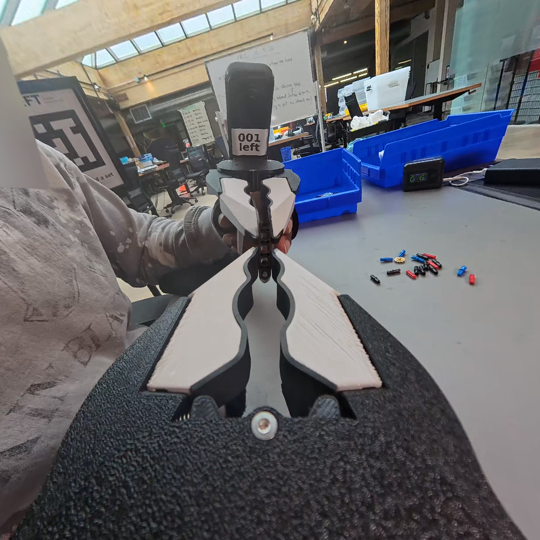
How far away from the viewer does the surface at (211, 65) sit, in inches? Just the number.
78.6
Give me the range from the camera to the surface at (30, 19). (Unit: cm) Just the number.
389.0
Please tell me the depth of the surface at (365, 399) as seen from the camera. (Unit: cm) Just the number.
6.1
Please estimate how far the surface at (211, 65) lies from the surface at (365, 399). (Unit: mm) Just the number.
2650
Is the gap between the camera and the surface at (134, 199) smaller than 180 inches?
Yes.
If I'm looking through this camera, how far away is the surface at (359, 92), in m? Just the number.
4.530
